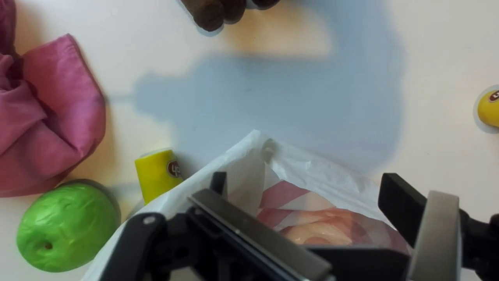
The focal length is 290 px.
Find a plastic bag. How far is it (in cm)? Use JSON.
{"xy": [311, 168], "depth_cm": 26.6}
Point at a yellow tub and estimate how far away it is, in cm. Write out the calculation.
Pixel: (154, 176)
Opposite edges: (138, 181), (180, 168)
Size in pixels = √((180 - 138)² + (181 - 168)²) = 44 px
Actual size ≈ 4.1 cm
Depth = focal length × actual size / size in pixels = 290 × 4.1 / 44 = 27.0 cm
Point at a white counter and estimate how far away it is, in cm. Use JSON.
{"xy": [440, 58], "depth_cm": 29.5}
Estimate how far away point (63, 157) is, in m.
0.272
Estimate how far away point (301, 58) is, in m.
0.293
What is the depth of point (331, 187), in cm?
25.8
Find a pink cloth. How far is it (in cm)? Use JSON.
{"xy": [50, 117], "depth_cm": 29.2}
